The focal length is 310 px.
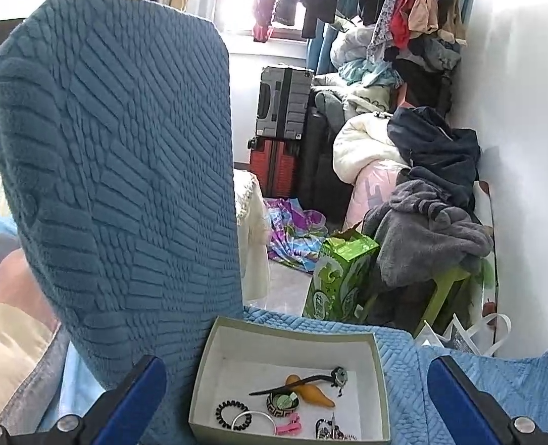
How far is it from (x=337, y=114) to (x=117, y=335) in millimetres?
1472

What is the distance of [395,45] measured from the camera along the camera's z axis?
1052mm

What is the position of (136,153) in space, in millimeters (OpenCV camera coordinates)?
(-111, -59, 231)

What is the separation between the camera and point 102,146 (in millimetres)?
186

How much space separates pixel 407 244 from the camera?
839 mm

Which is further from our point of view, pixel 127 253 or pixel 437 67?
pixel 437 67

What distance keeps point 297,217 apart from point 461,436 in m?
1.554

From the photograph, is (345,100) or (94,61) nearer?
(94,61)

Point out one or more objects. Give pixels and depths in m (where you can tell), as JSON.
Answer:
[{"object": "thin ring", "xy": [257, 422]}, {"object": "black bead bracelet", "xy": [232, 413]}, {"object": "pink clip", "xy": [289, 427], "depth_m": 0.377}, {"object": "shallow box", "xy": [250, 335], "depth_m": 0.446}]

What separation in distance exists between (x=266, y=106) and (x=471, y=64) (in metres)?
1.079

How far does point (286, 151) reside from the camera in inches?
65.01

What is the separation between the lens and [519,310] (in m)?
0.705

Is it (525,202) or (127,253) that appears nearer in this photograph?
(127,253)

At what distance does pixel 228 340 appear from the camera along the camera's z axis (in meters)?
0.460

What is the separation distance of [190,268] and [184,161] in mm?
121

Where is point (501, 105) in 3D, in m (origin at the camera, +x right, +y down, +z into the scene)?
(0.886, -0.513, 0.936)

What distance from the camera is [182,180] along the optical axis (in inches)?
12.66

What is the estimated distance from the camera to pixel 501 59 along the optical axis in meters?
0.914
